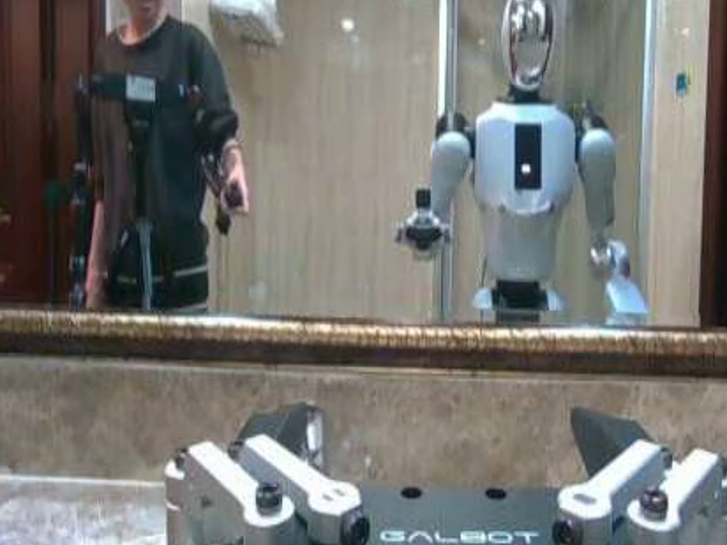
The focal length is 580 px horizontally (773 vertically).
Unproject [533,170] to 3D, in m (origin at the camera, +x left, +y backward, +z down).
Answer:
(-0.272, -0.893, -0.125)

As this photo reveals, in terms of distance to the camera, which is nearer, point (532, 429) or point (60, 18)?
point (532, 429)

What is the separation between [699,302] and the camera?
3.545 ft

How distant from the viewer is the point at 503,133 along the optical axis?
0.91 metres

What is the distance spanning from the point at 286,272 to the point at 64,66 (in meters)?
1.00

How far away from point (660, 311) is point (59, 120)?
183.8cm

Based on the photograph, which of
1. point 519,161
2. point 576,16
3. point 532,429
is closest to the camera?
point 532,429

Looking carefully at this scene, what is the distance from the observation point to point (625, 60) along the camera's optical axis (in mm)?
1444

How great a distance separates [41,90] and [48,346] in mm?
1663

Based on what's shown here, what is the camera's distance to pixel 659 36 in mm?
1262

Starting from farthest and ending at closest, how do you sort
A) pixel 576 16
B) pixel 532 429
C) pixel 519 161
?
pixel 576 16 > pixel 519 161 > pixel 532 429

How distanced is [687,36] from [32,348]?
1239mm

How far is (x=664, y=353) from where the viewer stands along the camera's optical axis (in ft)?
1.51

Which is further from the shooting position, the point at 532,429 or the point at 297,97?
the point at 297,97

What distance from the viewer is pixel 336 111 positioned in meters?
1.66

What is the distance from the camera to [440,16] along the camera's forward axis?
164.9cm

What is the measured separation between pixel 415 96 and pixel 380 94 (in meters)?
0.10

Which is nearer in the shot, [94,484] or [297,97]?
[94,484]

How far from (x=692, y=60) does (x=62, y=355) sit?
1184mm

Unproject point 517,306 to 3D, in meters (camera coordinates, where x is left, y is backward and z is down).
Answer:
(-0.247, -0.904, 0.039)

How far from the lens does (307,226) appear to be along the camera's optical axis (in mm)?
1636

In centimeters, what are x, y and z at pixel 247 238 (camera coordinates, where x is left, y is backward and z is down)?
(32.4, -163.2, -7.5)

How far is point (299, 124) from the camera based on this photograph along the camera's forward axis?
1665 millimetres
